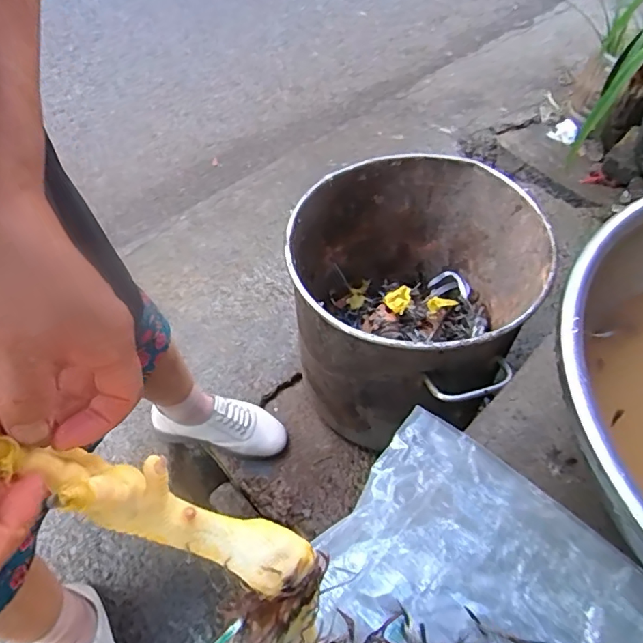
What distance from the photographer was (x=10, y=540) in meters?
0.211

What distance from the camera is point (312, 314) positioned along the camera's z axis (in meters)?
0.627

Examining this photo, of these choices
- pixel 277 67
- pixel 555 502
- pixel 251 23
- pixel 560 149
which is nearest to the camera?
pixel 555 502

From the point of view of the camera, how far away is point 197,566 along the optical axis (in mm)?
749

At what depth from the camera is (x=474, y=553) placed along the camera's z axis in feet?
1.307

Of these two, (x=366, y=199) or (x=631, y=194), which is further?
(x=631, y=194)

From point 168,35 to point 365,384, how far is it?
63.72 inches

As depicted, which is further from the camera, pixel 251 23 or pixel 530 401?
pixel 251 23

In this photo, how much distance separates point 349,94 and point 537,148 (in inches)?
23.36

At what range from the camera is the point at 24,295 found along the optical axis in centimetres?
21.4

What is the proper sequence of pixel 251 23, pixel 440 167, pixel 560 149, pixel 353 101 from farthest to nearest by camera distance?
pixel 251 23 → pixel 353 101 → pixel 560 149 → pixel 440 167

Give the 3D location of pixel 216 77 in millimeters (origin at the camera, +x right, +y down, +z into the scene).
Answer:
(-361, -842, 1752)

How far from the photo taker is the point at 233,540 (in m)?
0.281

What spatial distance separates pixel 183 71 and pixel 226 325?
3.404 ft

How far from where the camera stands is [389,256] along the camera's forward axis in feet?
2.988

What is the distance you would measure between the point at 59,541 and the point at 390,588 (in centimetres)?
57.5

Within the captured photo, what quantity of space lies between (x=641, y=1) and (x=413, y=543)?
1135 millimetres

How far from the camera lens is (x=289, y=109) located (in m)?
1.543

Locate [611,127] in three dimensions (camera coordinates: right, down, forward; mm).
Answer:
(670, -448, 1171)

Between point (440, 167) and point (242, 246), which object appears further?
point (242, 246)

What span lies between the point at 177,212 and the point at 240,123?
1.331ft

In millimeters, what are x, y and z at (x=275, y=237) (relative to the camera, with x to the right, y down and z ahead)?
(-107, -196, 1179)

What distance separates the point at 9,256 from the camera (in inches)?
8.34
